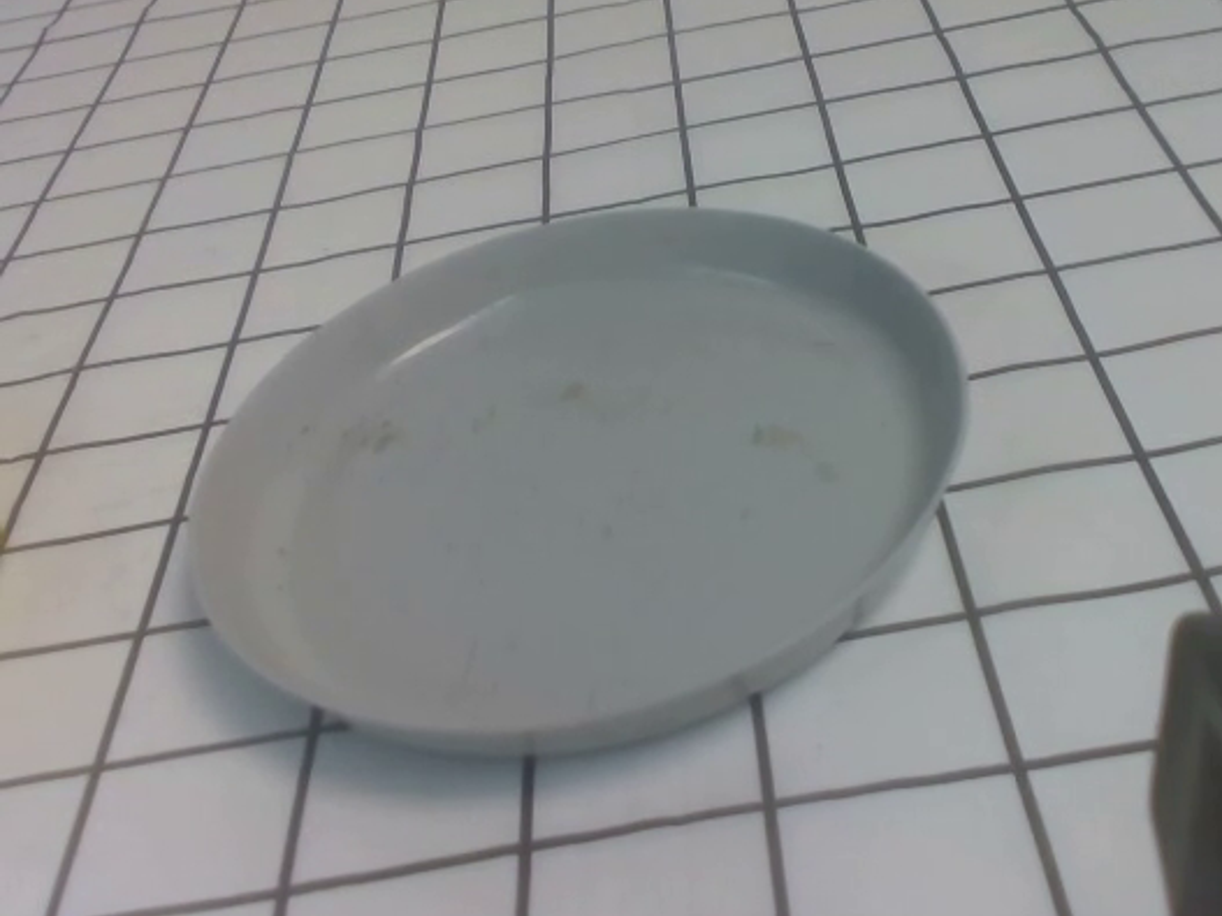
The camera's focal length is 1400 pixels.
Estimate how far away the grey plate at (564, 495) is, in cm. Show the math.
Physical span ≈ 19.3 cm
Edges: (196, 581), (961, 390)
Span in pixels = √((961 − 196)² + (581 − 390)²) = 788 px
Depth = focal length × physical span / span in pixels = 1400 × 19.3 / 788 = 34.3 cm
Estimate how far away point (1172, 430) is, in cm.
34.9
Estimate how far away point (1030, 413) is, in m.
0.364
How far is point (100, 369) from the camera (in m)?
0.468
